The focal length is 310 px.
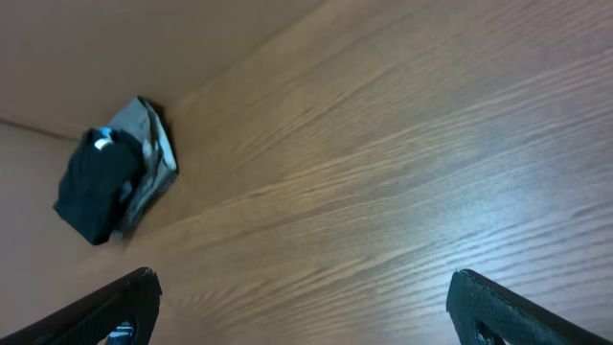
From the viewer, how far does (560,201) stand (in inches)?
12.63

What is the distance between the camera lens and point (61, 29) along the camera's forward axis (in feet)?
2.111

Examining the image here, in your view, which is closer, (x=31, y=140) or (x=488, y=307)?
(x=488, y=307)

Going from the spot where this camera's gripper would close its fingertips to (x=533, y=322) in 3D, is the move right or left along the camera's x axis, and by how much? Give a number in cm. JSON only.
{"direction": "right", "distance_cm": 4.6}

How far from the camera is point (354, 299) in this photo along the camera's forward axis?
409 mm

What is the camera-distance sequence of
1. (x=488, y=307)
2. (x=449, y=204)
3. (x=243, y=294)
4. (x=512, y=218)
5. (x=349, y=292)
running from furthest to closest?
(x=243, y=294)
(x=349, y=292)
(x=449, y=204)
(x=512, y=218)
(x=488, y=307)

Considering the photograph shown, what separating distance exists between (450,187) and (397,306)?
16.1 cm

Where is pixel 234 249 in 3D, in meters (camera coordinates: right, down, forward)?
(-0.126, 0.142, 0.562)

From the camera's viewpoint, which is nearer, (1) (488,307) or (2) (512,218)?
(1) (488,307)

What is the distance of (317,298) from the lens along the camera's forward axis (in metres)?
0.439

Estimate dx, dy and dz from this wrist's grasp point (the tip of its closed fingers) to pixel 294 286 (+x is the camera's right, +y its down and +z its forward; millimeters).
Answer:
(-14, 138, 372)

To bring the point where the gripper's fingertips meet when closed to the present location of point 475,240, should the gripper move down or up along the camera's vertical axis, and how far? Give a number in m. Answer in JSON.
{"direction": "down", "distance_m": 0.044}

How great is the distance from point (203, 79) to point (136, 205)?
1.176ft

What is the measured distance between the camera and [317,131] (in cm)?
54.3

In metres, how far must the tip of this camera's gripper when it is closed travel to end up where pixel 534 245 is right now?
0.333

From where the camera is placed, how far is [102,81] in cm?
78.2

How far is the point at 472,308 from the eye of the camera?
3.24 inches

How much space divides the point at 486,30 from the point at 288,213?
0.397m

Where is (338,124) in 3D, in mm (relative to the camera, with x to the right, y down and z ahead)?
(58, -79, 523)

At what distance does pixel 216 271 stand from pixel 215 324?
3.46 inches

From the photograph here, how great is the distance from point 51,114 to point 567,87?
113.2 centimetres

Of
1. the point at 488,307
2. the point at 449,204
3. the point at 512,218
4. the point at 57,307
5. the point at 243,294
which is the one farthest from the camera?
the point at 57,307

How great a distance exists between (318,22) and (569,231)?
1.810 ft

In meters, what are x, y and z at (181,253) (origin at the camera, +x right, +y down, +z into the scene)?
(-0.254, 0.171, 0.643)

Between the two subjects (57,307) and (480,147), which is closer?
(480,147)

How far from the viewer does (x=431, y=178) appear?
0.405 metres

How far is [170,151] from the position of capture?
0.770 metres
